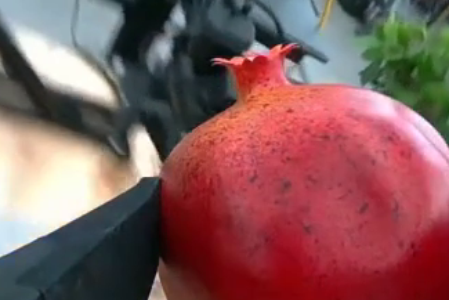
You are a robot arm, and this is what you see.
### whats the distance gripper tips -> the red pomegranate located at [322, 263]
3.1 centimeters

